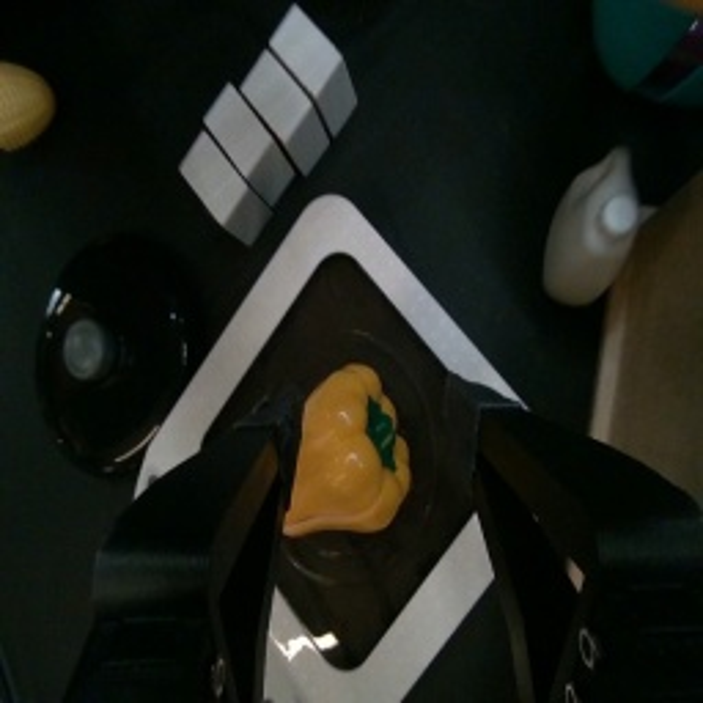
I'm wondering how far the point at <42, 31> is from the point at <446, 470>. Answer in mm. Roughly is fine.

around 334 millimeters

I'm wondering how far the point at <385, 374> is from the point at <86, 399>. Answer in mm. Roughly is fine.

around 162 millimeters

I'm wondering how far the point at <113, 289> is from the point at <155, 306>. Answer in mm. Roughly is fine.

around 25 millimeters

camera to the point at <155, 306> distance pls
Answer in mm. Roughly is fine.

around 230 millimeters

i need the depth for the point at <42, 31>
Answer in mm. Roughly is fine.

around 287 millimeters

